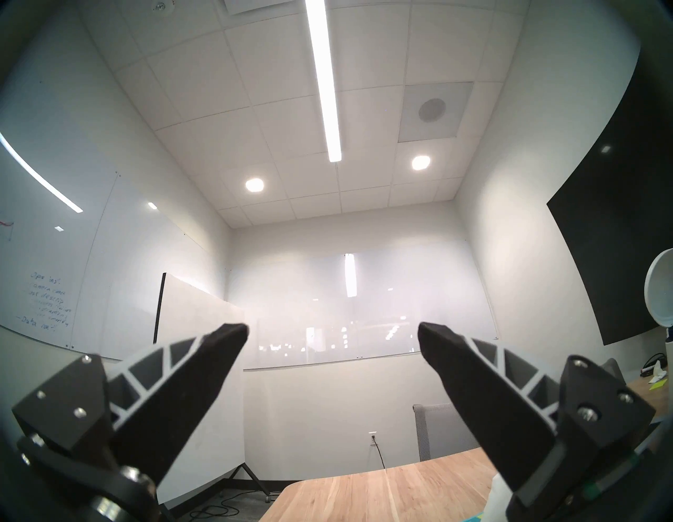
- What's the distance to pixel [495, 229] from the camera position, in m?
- 2.44 m.
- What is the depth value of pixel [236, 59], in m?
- 1.58 m.
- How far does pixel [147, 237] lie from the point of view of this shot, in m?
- 1.85 m.
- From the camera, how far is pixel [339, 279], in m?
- 3.03 m.
